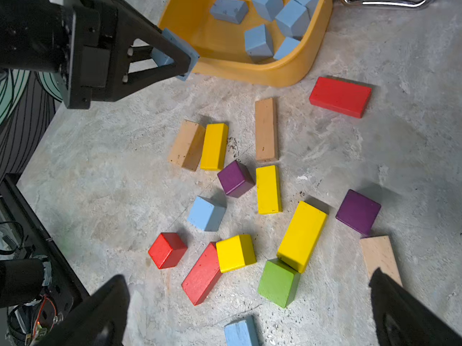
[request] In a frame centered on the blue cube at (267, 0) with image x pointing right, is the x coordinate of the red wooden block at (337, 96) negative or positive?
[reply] Positive.
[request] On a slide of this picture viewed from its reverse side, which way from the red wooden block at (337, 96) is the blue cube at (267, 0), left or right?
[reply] Right.
